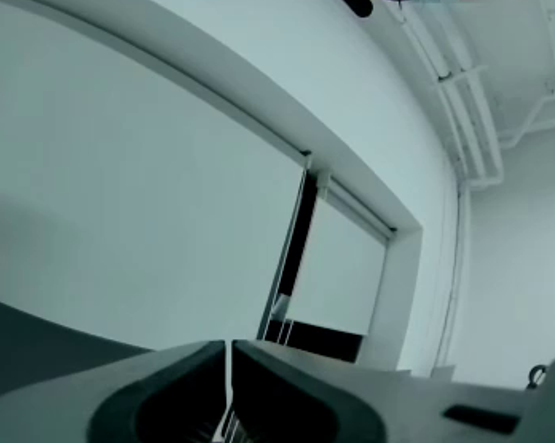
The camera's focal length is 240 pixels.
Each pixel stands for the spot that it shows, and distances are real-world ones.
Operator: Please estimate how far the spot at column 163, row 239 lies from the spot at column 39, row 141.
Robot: roughly 408 mm
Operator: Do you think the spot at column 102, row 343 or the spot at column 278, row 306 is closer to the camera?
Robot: the spot at column 102, row 343
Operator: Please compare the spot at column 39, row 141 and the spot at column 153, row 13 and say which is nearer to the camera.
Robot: the spot at column 39, row 141
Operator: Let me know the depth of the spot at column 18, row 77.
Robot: roughly 327 mm
